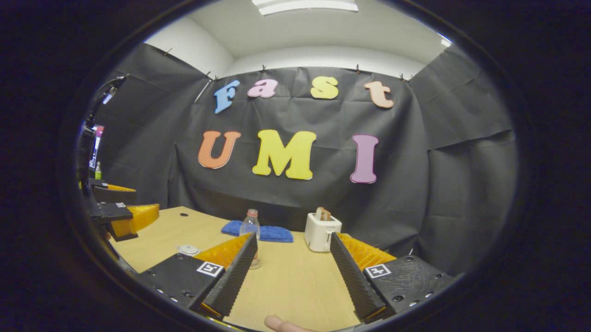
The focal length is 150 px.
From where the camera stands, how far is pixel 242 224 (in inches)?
15.49

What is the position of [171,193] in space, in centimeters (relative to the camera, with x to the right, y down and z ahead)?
(-103.0, 22.3, 86.5)

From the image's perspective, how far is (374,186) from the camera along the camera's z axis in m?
0.72

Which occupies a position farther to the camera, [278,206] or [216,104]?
[216,104]

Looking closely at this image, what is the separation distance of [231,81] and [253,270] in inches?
63.23

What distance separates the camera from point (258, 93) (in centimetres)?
98.1

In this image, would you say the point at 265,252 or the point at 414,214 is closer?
the point at 265,252

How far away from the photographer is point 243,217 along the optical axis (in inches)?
33.08

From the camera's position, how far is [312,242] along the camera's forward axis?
0.56 metres

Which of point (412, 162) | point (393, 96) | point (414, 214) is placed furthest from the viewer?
point (393, 96)

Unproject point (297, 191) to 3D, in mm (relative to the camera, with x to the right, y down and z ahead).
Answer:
(2, 135, 809)

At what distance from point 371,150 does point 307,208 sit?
50.4 cm

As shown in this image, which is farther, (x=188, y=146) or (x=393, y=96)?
(x=188, y=146)

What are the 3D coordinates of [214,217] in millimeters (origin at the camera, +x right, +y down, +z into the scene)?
(-549, 358, 814)

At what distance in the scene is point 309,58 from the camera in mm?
1028

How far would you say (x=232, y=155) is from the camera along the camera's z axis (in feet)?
2.96

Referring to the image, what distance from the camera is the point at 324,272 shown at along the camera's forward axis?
1.244 ft

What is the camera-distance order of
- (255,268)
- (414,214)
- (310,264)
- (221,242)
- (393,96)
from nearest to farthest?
(255,268) → (310,264) → (221,242) → (414,214) → (393,96)

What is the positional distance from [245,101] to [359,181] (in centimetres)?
102.7

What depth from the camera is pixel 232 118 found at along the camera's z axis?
97.5 cm

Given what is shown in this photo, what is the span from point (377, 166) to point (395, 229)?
418 mm

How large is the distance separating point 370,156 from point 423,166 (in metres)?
0.35

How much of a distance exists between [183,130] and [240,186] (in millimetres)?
860
